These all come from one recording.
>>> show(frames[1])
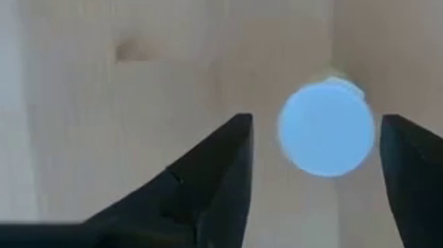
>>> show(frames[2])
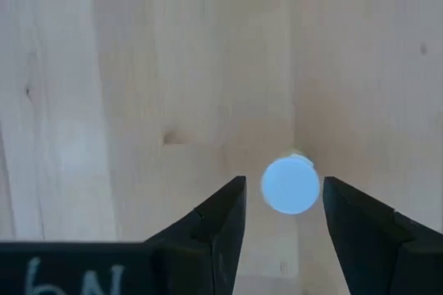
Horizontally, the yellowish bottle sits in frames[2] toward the right.
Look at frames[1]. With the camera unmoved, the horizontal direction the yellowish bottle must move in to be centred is left.
